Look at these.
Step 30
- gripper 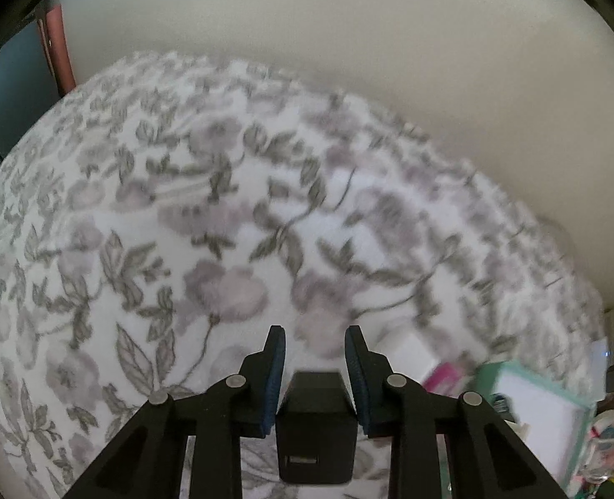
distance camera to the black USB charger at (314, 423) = 3.0 inches
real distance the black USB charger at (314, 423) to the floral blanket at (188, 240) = 6.7 inches
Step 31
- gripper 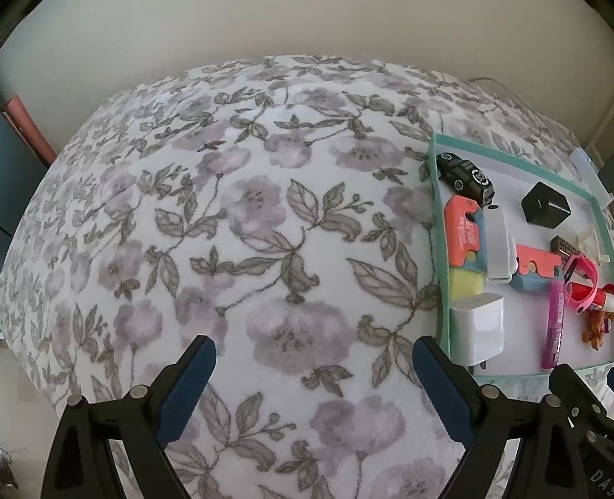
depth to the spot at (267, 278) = 8.2 inches
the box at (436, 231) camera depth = 8.0 inches
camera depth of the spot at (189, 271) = 8.5 inches
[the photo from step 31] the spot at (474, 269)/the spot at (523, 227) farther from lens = the spot at (523, 227)
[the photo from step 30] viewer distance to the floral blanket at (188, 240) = 7.7 inches
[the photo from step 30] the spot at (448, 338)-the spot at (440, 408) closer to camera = the spot at (440, 408)
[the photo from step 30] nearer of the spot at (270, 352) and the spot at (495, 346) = the spot at (270, 352)
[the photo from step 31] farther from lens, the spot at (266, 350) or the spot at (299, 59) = the spot at (299, 59)
